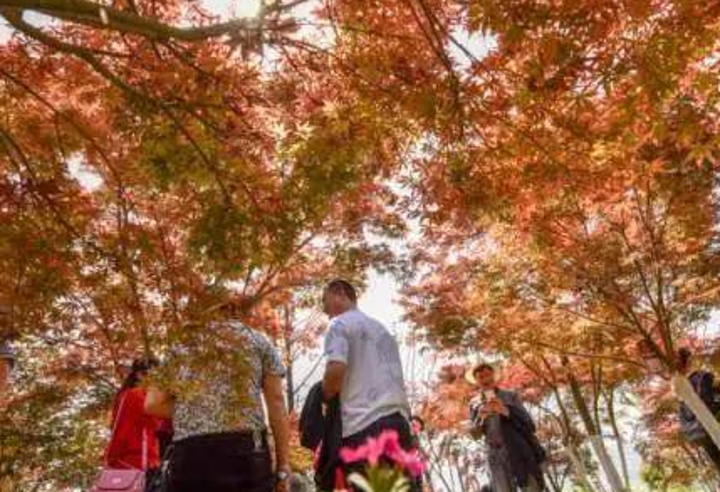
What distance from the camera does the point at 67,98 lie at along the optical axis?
122 inches

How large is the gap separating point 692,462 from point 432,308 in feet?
42.6

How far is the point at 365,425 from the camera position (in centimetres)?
298

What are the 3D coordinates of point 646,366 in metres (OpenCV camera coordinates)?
(2.41, 1.02, 4.95)

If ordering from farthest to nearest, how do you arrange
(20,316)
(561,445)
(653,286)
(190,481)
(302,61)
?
(561,445), (653,286), (302,61), (190,481), (20,316)

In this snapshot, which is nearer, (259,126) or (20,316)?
(20,316)

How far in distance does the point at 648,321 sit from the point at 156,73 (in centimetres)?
513

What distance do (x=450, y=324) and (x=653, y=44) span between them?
15.3 ft

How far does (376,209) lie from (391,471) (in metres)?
6.71

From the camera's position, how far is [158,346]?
8.11ft

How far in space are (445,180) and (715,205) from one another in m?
3.68

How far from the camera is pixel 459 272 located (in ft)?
26.0

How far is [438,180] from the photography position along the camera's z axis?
146 inches

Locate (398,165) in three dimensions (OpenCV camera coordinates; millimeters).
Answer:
(260, -545, 3966)

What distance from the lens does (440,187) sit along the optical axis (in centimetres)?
373

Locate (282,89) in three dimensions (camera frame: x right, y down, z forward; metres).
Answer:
(-0.44, -0.88, 3.30)

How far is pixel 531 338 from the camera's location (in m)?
5.70

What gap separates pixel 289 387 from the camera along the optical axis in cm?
909

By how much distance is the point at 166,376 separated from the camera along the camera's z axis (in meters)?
2.31

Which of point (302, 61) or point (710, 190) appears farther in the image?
point (710, 190)

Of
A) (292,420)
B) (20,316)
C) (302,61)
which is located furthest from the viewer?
(292,420)

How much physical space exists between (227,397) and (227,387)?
0.14 m

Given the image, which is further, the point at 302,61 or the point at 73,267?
the point at 302,61
